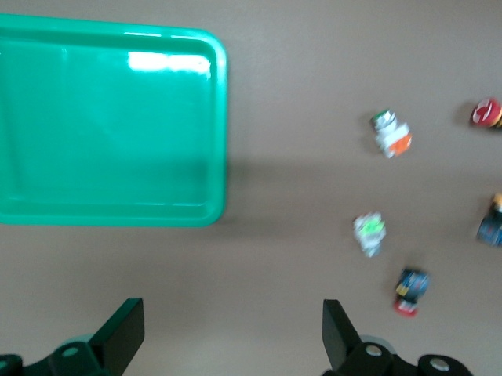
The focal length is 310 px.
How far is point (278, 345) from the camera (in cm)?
54.8
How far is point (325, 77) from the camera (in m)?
0.429
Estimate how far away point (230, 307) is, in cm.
51.7
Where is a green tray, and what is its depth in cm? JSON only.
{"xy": [114, 107], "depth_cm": 41.4}
